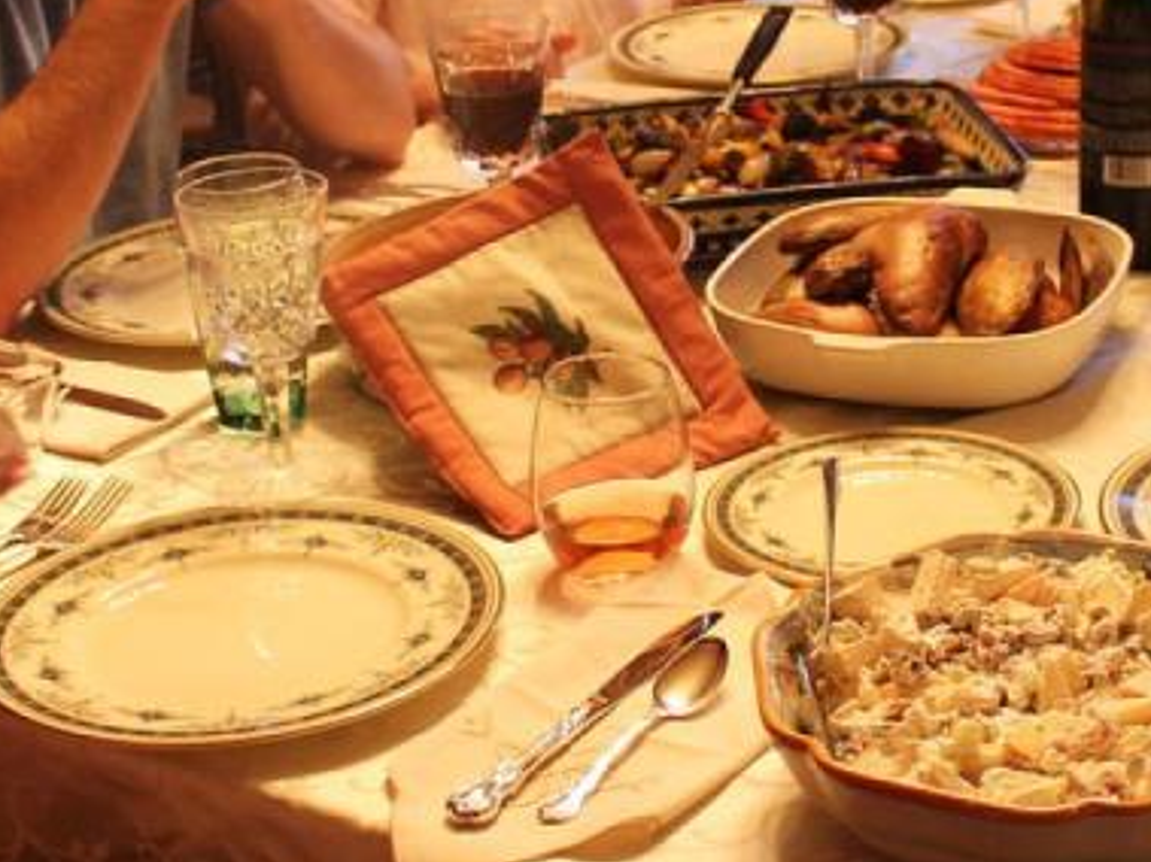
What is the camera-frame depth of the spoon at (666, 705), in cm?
126.4
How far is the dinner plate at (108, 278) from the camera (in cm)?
186.5
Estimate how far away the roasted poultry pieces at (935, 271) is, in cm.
164.3
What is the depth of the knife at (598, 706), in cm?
122.0
